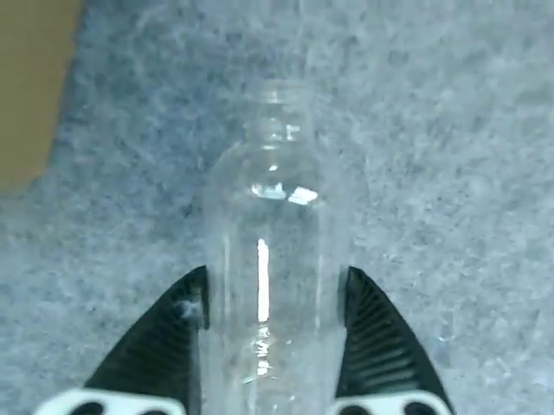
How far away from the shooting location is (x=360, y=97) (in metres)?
0.117

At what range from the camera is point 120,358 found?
0.083 metres

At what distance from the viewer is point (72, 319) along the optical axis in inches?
5.56

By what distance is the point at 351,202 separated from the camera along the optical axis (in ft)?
0.419

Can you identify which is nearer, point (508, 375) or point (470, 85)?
point (470, 85)

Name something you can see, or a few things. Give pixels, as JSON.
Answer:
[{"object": "uncapped clear bottle", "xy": [269, 251]}]

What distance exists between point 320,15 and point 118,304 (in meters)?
0.116

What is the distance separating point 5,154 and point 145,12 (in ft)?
0.170

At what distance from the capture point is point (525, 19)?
0.110 metres

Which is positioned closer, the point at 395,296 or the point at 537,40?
the point at 537,40

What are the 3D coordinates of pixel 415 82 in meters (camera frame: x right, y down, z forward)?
(0.038, -0.037, 0.116)

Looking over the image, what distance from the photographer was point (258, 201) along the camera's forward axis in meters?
0.120

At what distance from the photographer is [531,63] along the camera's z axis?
0.114 m

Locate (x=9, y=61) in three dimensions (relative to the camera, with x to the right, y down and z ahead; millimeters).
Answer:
(-57, -30, 79)

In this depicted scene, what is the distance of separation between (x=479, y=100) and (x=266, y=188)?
0.069 metres

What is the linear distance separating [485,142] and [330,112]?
0.163 ft

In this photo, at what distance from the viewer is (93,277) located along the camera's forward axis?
0.136 metres
